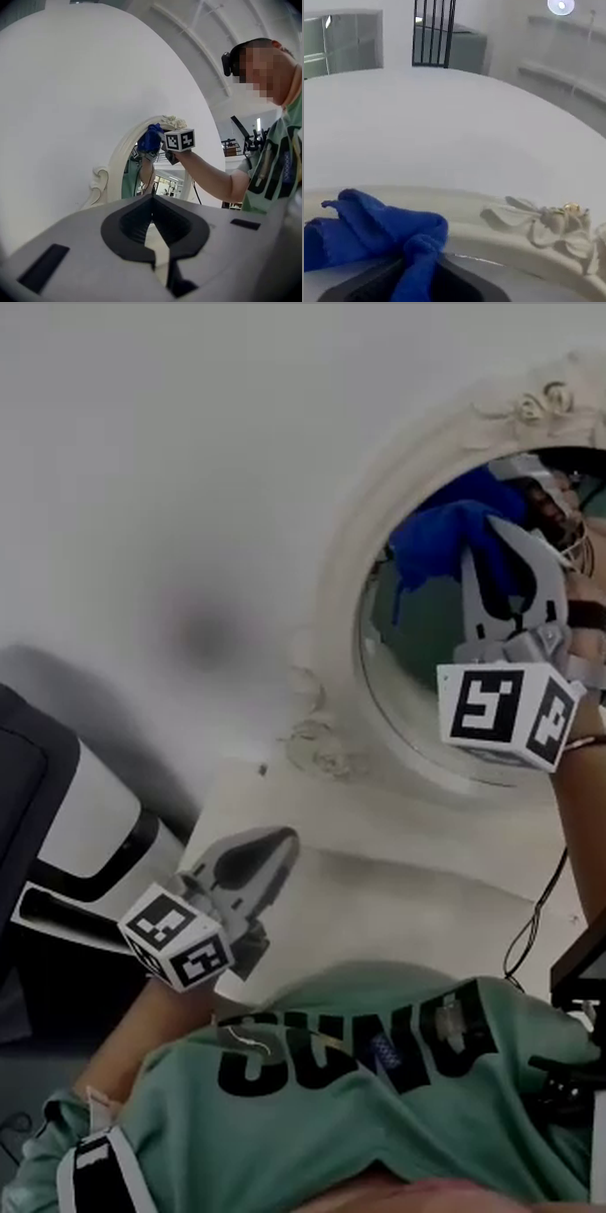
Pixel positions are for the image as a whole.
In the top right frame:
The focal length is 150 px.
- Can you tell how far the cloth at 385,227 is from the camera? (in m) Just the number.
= 0.08
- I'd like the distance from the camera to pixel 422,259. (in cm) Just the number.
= 8
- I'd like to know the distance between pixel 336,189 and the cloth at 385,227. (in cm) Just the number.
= 6
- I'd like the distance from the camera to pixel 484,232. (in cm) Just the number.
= 11
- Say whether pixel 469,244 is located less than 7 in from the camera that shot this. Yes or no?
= yes
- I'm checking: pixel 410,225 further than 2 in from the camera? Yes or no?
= yes
